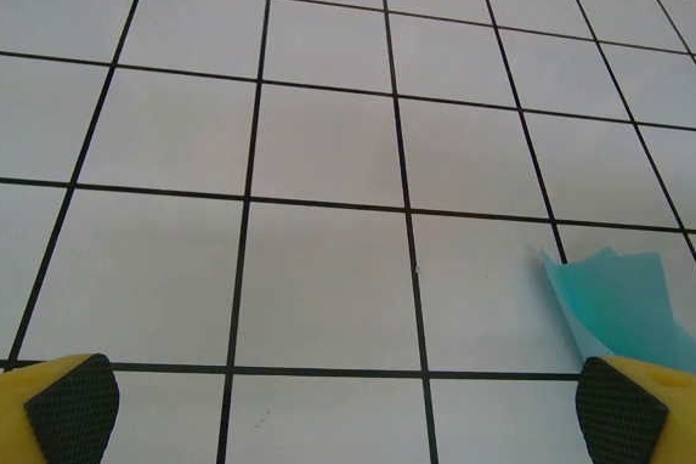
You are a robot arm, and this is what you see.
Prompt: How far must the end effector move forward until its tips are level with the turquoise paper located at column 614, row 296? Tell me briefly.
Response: About 6.6 in, forward only.

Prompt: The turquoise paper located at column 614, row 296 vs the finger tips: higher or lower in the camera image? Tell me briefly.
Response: The turquoise paper located at column 614, row 296 is higher in the camera image.

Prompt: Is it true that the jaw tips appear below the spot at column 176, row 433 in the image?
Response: No.

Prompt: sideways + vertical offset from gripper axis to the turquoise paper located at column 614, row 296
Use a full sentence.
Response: The gripper should go 6.5 in to the right and 4.3 in down.

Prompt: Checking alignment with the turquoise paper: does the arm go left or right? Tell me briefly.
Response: For the turquoise paper, it's right.

